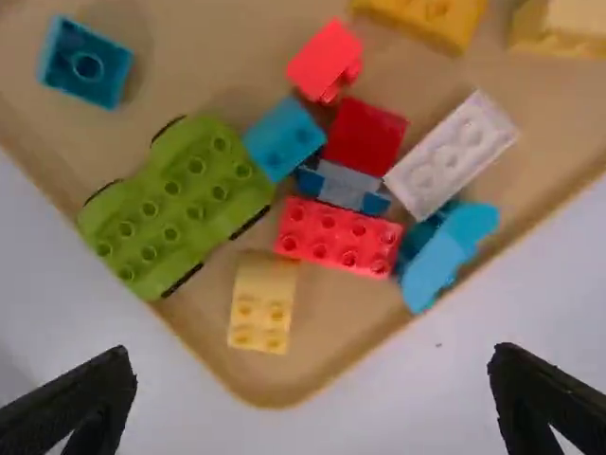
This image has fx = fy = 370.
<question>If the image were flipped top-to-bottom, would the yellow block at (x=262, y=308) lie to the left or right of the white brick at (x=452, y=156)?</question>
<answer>Left</answer>
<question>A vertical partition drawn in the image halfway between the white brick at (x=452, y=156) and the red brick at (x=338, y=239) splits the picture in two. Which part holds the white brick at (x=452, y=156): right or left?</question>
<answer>Right</answer>
